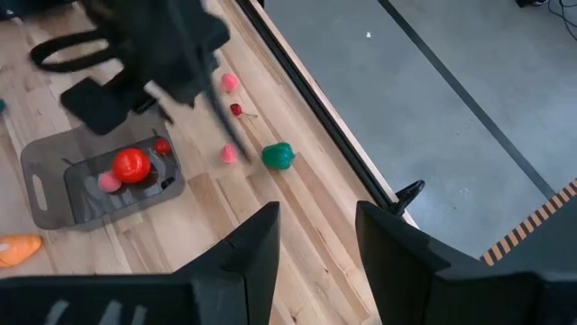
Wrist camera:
**Question:** How wide is the green pepper seen at [279, 156], for grasping purposes?
a: 0.25 metres b: 0.06 metres c: 0.52 metres d: 0.12 metres
**Answer:** b

**Question:** Checking: how far is the green pepper seen at [279, 156] from my camera right now?
a: 0.29 metres b: 0.51 metres
**Answer:** b

**Question:** In this picture, how far from the camera is the small pink ball seen at [109, 183]?
a: 0.46 metres b: 0.75 metres
**Answer:** a

